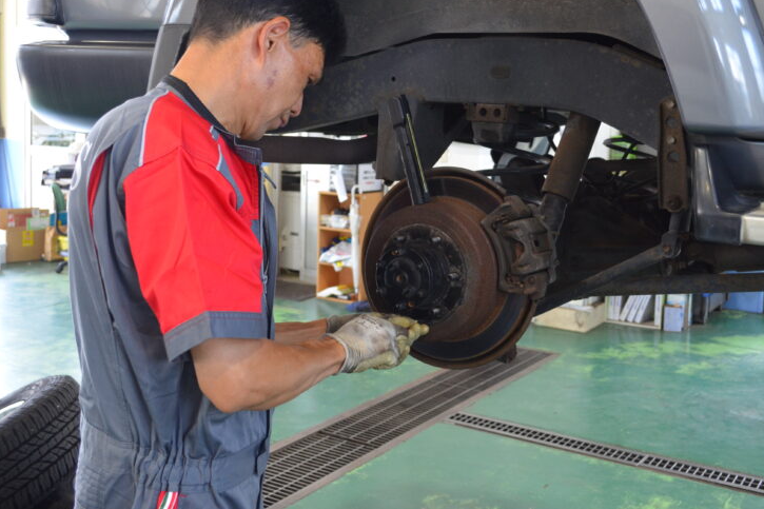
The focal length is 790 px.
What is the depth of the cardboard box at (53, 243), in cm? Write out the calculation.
Edge pixels: (55, 226), (55, 261)
True size ≈ 33.9 cm
Apparent size = 261 - 226 = 35 px
Depth = focal length * true size / apparent size = 790 * 33.9 / 35 = 765.2 cm
